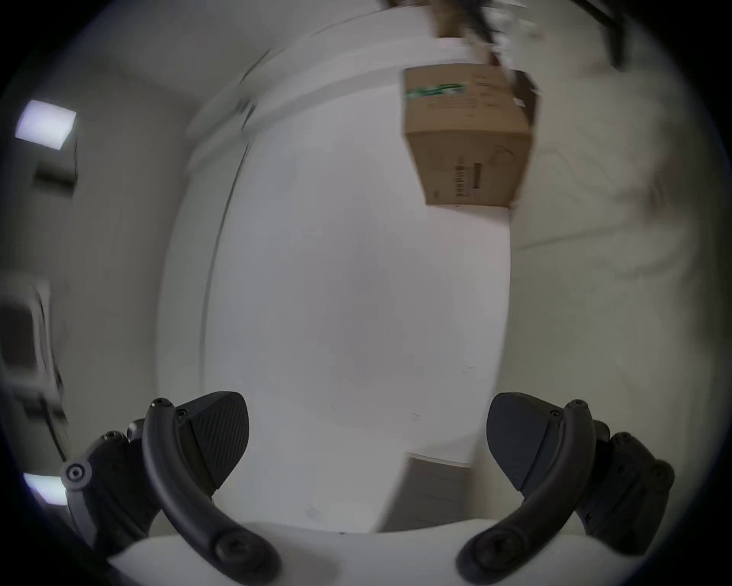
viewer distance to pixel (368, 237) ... 1.32 meters
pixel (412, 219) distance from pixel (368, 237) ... 0.29 meters
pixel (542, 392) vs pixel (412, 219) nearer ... pixel (542, 392)
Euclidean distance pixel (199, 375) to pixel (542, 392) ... 2.85 meters
